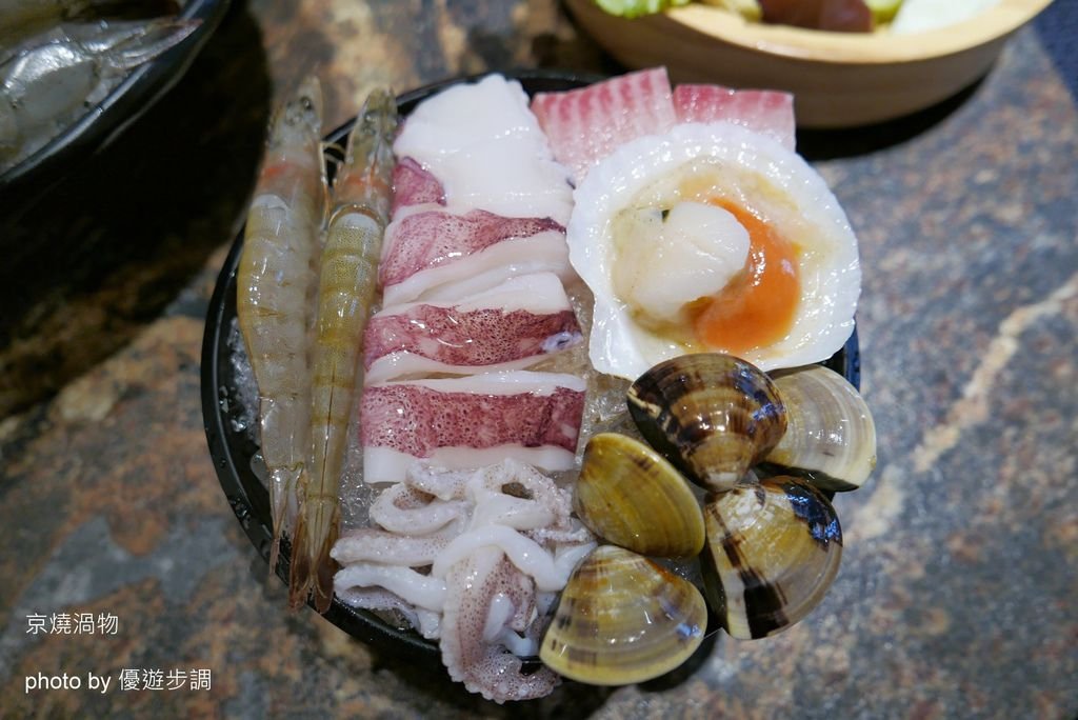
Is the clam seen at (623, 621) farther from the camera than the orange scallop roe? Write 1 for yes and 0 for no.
0
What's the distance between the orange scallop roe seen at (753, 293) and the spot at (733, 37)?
~11.1 centimetres
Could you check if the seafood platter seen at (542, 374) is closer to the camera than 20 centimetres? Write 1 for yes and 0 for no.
0
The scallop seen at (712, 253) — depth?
~29.9 centimetres
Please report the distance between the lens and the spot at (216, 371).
~32.3 centimetres
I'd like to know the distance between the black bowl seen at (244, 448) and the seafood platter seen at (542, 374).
~9.6 centimetres
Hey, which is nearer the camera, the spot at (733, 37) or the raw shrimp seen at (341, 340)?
the raw shrimp seen at (341, 340)
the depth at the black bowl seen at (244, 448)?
~31.8 centimetres
